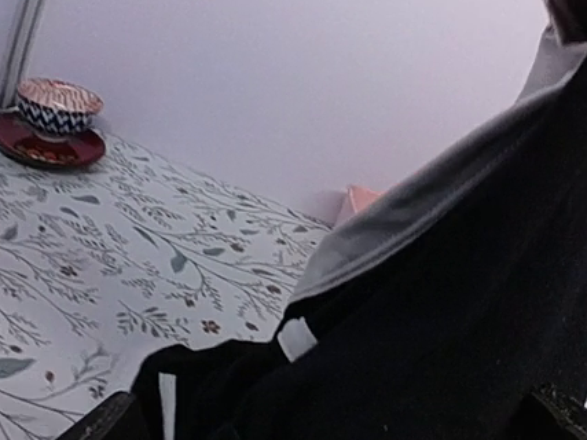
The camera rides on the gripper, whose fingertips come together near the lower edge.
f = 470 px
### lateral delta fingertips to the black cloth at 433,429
right: 0.019 m

